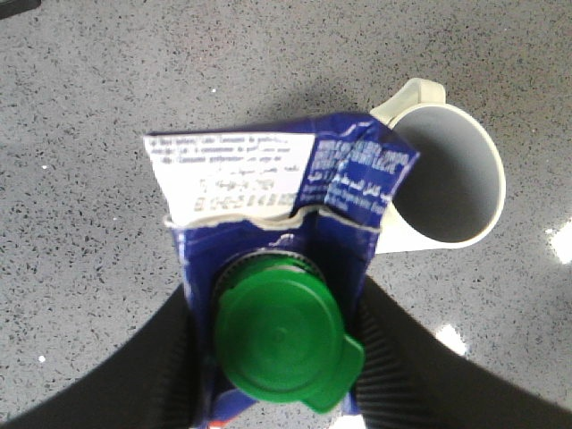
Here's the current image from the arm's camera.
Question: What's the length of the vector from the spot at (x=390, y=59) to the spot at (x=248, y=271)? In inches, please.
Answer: Roughly 12.9 in in a straight line.

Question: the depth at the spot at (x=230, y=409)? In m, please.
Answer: It's 0.103 m away.

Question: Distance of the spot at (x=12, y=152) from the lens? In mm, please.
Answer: Looks like 284 mm.

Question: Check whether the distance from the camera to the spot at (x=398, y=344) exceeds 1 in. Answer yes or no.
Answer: Yes.

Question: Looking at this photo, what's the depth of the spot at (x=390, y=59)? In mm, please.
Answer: Somewhere near 374 mm.

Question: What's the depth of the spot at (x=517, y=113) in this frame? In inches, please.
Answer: The camera is 15.5 in from the spot at (x=517, y=113).

